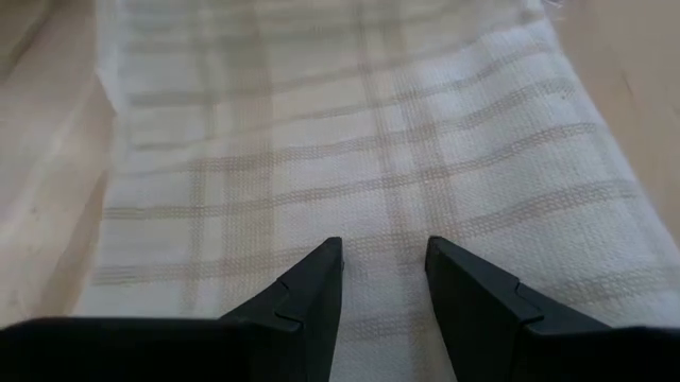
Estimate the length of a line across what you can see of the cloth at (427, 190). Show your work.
Physical span ~ 19.6 cm
Edges: (108, 190), (640, 190)
Span in the image = 640 - 108 = 532 px
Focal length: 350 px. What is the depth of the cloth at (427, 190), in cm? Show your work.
Depth = focal length * physical span / span in the image = 350 * 19.6 / 532 = 12.9 cm
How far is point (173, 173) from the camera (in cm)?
14.2
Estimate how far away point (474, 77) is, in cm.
14.0
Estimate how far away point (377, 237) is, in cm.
11.6
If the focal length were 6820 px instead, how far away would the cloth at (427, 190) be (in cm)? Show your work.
Depth = focal length * physical span / span in the image = 6820 * 19.6 / 532 = 251.3 cm
